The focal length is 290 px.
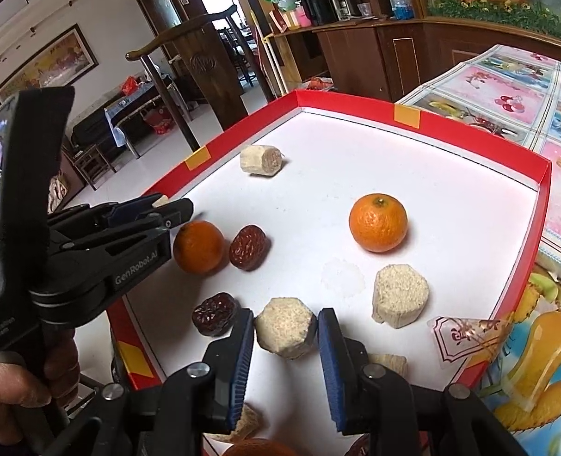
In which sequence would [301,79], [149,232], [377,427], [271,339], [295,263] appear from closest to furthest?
[377,427], [271,339], [149,232], [295,263], [301,79]

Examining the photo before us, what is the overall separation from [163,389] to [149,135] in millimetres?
4200

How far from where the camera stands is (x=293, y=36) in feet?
5.519

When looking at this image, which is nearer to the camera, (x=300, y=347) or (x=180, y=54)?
(x=300, y=347)

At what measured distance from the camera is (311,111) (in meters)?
0.291

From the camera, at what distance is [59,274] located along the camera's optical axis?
0.092 meters

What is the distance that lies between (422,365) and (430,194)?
11.2cm

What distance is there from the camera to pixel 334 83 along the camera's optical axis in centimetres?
157.9

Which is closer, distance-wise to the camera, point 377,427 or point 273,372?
point 377,427

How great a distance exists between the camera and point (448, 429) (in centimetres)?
4.9

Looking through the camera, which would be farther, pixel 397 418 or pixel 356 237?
pixel 356 237

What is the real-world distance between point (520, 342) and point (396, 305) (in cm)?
7.3

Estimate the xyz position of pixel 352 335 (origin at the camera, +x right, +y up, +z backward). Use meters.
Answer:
(0.034, -0.051, -0.126)

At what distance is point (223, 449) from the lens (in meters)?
0.104

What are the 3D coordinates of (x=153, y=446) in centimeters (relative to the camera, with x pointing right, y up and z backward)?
(-2.8, -4.7, -4.4)

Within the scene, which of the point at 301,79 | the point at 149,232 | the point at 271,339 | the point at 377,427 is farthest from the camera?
the point at 301,79

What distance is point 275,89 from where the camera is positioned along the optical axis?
6.738 feet

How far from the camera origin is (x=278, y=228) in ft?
0.617

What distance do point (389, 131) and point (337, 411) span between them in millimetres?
230

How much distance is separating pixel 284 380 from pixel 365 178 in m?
0.145

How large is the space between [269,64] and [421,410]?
7.236 feet

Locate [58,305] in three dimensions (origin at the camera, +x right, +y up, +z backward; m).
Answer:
(-0.089, -0.029, -0.084)

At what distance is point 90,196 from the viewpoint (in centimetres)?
300.4
